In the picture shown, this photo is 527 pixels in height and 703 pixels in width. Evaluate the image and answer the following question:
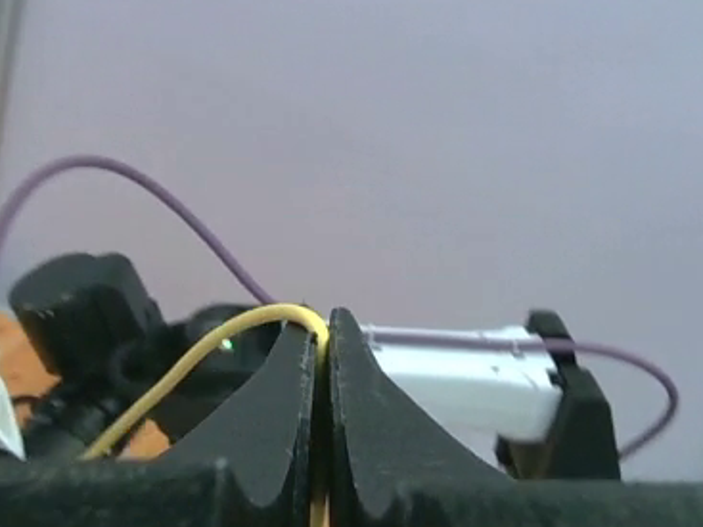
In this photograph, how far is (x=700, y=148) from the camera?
0.784 metres

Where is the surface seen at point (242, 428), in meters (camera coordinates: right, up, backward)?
(-0.013, -0.019, -0.087)

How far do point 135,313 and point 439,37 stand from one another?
1.609 ft

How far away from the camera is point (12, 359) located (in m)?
0.925

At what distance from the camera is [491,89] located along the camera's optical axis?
2.608 ft

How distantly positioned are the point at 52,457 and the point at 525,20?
0.603 metres

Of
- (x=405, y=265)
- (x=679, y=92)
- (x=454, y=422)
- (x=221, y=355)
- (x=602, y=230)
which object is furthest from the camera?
(x=405, y=265)

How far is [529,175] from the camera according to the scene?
0.829 meters

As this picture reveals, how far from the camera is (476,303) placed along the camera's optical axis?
2.991 ft

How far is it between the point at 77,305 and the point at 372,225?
517 mm

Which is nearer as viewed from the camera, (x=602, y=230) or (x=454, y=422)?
(x=454, y=422)

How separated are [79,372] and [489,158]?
537 mm

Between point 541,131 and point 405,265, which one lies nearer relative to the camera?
point 541,131

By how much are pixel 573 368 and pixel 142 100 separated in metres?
0.609

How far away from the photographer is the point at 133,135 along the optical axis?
899 millimetres

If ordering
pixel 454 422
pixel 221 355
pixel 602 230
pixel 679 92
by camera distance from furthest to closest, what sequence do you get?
pixel 602 230
pixel 679 92
pixel 454 422
pixel 221 355

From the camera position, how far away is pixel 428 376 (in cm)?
47.6

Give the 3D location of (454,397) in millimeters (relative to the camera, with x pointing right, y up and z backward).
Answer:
(65, -85, -483)

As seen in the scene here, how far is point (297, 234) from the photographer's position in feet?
3.003

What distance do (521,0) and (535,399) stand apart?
0.447 m

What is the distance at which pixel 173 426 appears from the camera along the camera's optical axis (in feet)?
1.452

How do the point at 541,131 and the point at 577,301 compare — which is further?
the point at 577,301

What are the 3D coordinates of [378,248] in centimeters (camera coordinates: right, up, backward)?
(3.1, 1.9, -90.3)
